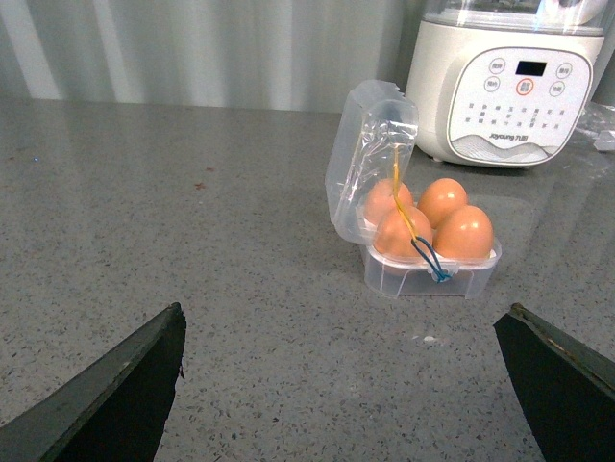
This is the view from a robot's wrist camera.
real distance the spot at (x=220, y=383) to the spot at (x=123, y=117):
59.7 cm
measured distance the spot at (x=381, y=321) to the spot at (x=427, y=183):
26.3 cm
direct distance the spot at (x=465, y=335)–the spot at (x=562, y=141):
33.8 cm
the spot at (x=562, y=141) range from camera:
45.5 cm
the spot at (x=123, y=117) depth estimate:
66.0 cm
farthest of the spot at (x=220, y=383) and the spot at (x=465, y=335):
the spot at (x=465, y=335)
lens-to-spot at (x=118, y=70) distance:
69.1 cm
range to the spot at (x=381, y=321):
25.7 cm
